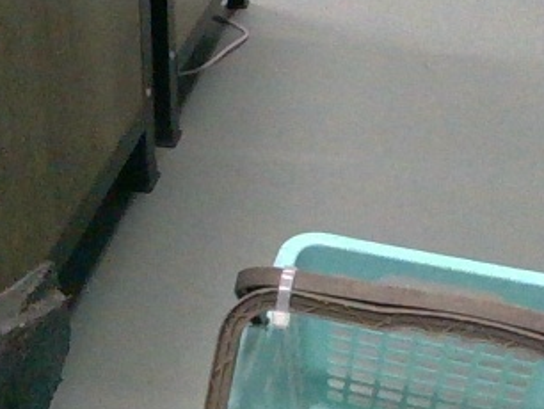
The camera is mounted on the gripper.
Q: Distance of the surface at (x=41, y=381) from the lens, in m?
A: Roughly 0.093 m.
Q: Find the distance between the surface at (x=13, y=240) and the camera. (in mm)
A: It's about 632 mm away.
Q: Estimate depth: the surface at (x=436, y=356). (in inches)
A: Roughly 25.7 in.
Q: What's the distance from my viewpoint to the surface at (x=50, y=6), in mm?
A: Close to 650 mm.
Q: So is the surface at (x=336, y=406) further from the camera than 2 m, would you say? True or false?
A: false
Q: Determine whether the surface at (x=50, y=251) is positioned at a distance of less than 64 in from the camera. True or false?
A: true
